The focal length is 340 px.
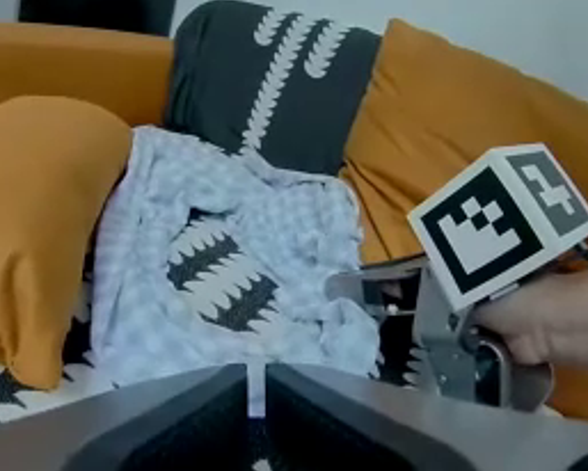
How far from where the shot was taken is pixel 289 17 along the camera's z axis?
0.559 meters

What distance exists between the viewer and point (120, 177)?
0.334m

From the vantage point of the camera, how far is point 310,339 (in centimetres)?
24.0

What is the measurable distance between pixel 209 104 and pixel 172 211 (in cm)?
36.7

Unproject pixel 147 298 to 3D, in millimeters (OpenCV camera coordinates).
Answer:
(-105, 48, 237)

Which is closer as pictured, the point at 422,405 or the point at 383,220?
the point at 422,405

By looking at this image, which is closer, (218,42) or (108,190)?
(108,190)

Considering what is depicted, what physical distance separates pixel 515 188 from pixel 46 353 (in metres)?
0.252

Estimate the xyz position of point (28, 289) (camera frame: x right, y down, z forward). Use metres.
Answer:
(-0.131, 0.030, 0.144)

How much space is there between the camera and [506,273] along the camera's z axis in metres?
0.166

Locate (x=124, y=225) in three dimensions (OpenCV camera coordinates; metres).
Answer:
(-0.157, -0.008, 0.298)

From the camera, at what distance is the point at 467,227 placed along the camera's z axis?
0.182 metres

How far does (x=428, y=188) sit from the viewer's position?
36.1 cm

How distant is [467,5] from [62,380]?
2.199 ft

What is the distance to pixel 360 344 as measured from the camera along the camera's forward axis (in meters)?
0.247

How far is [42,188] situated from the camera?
0.615 ft

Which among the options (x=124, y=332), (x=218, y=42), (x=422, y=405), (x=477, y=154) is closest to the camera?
(x=422, y=405)

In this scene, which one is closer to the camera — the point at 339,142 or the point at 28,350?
the point at 28,350

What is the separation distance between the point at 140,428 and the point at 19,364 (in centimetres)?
12.5

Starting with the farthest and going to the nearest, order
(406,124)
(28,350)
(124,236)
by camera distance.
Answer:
(406,124) > (124,236) > (28,350)

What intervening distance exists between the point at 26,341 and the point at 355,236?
0.903ft

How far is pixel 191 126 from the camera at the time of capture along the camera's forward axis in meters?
0.657

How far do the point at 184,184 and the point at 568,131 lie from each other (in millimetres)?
417
